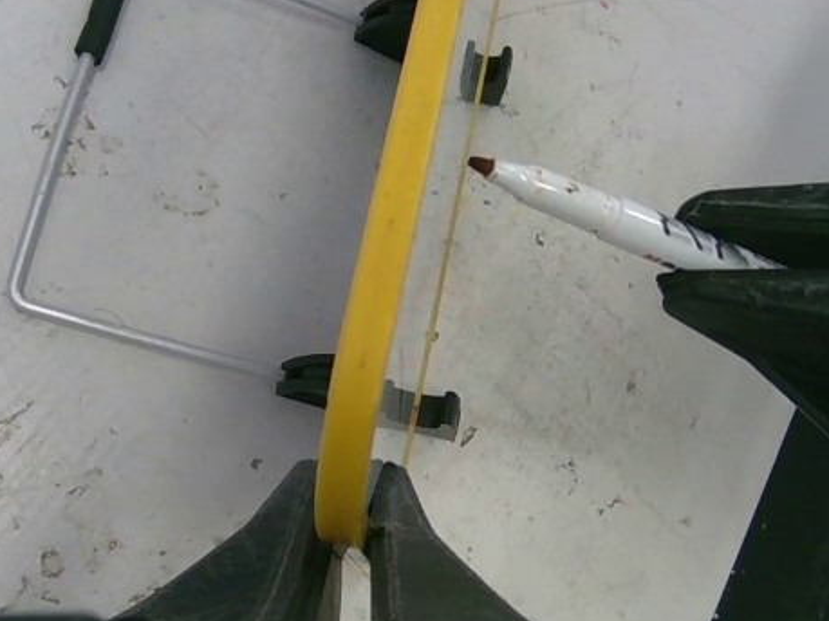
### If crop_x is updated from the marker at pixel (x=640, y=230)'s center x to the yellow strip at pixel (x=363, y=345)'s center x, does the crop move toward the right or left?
left

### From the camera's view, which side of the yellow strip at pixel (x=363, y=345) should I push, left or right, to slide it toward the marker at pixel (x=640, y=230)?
left

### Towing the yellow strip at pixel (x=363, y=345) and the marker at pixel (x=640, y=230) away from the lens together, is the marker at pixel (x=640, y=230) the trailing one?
no

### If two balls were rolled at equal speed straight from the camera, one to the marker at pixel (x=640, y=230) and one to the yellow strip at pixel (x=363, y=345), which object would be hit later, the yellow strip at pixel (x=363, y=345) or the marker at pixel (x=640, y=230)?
the marker

